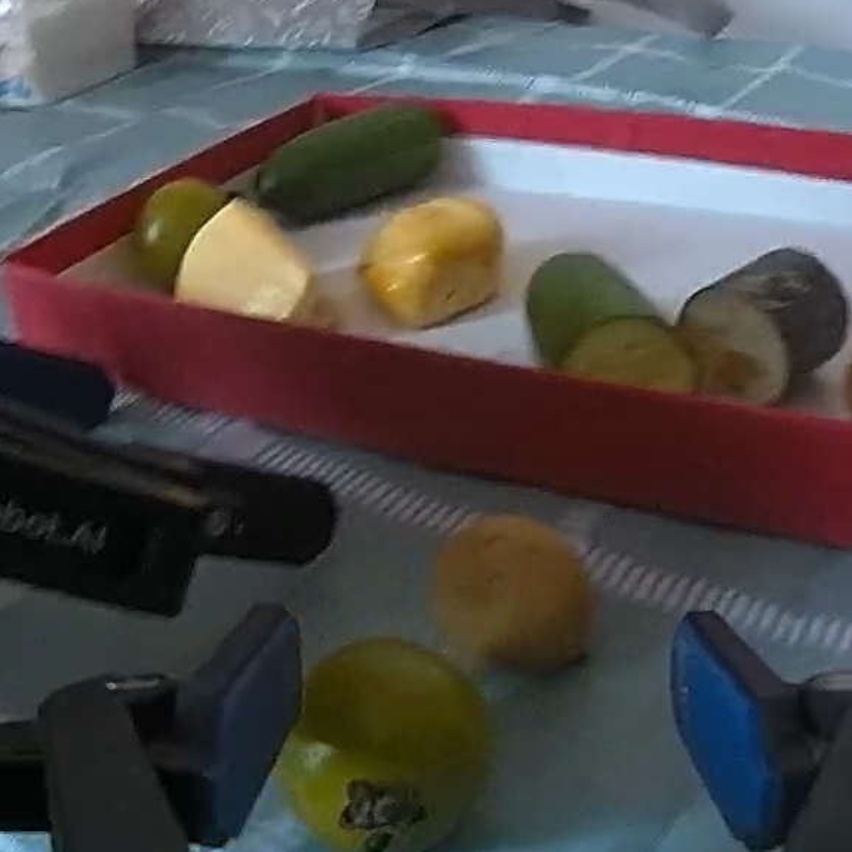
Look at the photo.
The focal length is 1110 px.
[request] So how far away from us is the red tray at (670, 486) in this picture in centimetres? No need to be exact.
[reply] 24 centimetres.
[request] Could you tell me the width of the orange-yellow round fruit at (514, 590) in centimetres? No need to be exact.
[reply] 3 centimetres.
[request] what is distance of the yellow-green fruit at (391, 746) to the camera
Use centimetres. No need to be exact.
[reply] 14 centimetres.
